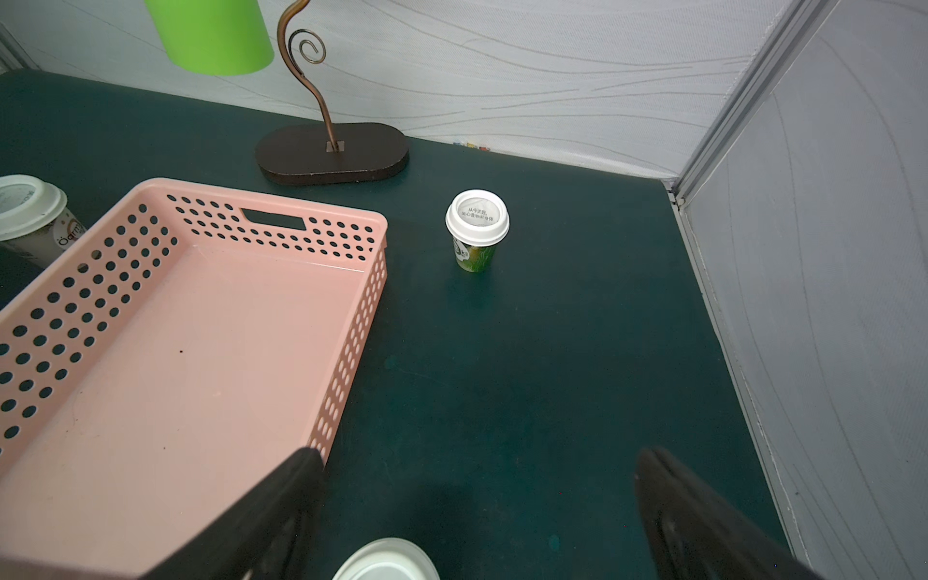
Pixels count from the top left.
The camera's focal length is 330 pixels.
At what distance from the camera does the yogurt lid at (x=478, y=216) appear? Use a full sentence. Relative to the camera, the yogurt lid at (x=478, y=216) sits at a depth of 37.5 cm.
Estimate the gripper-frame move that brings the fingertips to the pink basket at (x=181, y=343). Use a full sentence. Using the gripper's own axes, the move from the fingertips to the pink basket at (x=181, y=343) is 29.6 cm left, 10.8 cm down and 20.2 cm forward.
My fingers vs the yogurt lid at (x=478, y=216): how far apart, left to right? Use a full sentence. To line the gripper up with the yogurt lid at (x=478, y=216), it needs to move 0.3 cm right.
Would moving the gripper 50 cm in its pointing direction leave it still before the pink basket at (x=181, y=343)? Nope.
